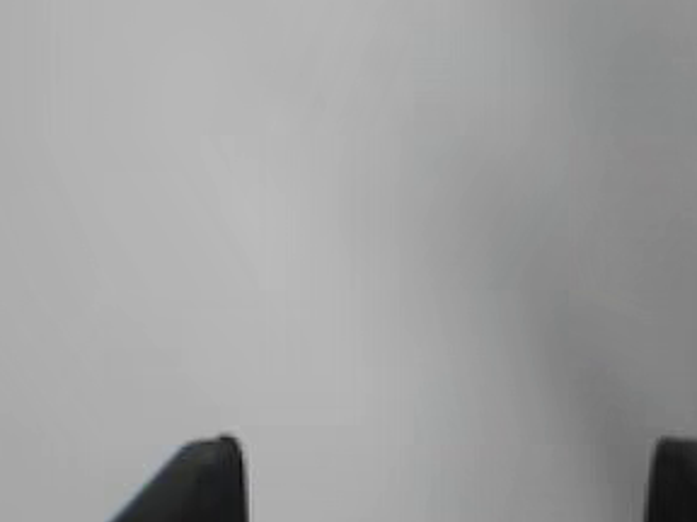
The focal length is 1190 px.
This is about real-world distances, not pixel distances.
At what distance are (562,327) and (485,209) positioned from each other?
0.037 meters

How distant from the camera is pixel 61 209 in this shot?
32.1 centimetres

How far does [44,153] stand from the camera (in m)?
0.319

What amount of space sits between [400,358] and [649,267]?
6.9cm

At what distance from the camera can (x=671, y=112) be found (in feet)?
0.972

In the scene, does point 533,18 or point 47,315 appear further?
point 47,315

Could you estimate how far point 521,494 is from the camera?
1.033 feet

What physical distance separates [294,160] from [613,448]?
0.369 ft

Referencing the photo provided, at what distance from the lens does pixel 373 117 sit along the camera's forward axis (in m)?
0.306

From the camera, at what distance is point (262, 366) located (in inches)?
12.56

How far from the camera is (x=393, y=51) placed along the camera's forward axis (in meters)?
0.304

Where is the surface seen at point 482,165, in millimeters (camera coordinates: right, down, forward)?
(35, -25, 304)

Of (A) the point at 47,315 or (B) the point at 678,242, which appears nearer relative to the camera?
(B) the point at 678,242

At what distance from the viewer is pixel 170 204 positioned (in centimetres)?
31.7

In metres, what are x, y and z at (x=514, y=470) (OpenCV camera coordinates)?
(0.044, 0.055, 0.314)

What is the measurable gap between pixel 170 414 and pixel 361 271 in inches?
2.55

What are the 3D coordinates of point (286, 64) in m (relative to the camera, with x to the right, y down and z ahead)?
(-0.016, -0.051, 0.308)

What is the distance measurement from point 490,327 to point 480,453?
34 mm

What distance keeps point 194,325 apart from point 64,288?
0.119 feet

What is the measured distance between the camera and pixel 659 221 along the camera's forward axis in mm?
300
